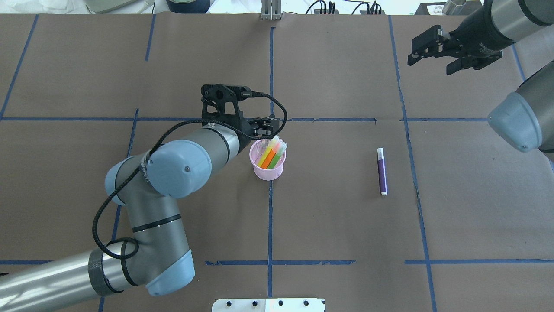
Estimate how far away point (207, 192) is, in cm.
82.0
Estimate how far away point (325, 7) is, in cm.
112.6
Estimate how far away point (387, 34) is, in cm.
101.6
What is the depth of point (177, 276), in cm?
45.8
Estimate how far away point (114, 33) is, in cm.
100.7
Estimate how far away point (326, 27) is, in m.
1.02
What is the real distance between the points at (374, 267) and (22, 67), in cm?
119.4
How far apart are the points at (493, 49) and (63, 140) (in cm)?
103.3
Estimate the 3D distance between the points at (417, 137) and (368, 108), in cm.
16.3
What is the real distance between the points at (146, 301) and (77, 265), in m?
0.33
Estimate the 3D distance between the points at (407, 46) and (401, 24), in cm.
9.7
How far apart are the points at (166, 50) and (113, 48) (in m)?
0.18
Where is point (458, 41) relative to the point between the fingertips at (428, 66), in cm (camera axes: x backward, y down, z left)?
11.0, -0.9, 0.4
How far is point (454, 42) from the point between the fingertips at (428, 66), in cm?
11.1
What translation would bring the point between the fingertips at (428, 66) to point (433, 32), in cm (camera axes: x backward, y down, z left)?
10.5, -2.7, 4.5
